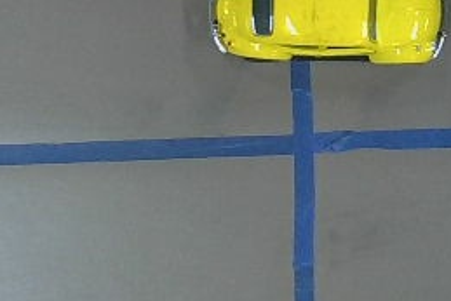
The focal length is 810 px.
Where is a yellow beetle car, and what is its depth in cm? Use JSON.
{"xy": [279, 9], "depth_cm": 36.1}
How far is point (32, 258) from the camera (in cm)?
39.7
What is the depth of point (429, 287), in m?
0.418
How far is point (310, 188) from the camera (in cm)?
40.7
